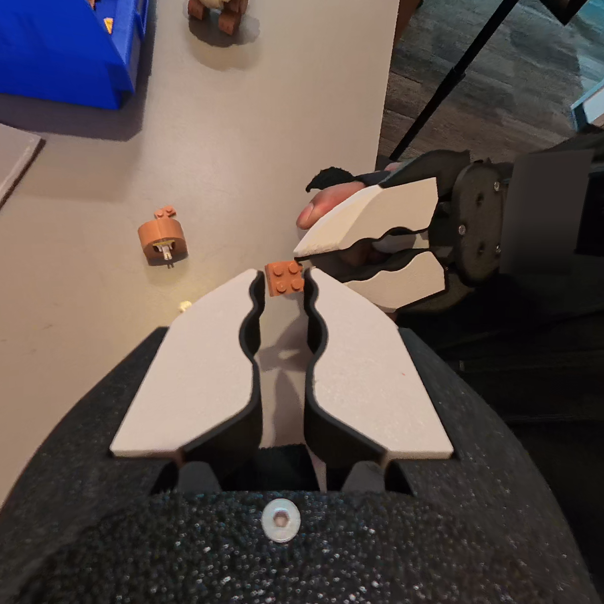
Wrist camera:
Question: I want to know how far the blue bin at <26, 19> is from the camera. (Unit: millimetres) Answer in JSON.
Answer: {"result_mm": 198}

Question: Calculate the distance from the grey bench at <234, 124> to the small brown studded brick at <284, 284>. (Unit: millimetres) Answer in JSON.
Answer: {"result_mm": 236}

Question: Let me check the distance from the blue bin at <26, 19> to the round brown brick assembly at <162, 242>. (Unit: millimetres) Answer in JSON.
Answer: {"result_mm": 160}

